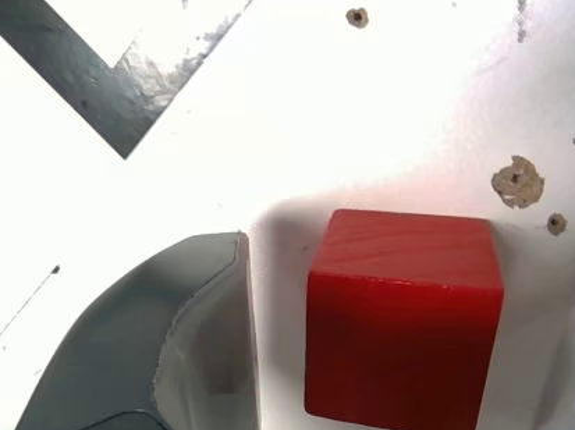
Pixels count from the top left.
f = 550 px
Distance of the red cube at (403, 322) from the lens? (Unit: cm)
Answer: 11 cm.
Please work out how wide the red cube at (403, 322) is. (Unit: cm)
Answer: 4 cm.
